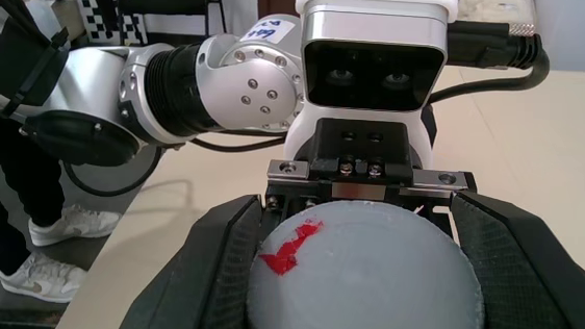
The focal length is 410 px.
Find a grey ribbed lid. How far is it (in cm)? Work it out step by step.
Position in the image: (364, 304)
Edges: (248, 310), (483, 310)
Span in pixels = 483 - 248 = 235 px
Real span: about 4.4 cm
Depth = focal length * real span / span in pixels = 410 * 4.4 / 235 = 7.7 cm
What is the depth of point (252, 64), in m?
0.231
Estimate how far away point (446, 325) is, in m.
0.074
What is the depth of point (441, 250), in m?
0.088
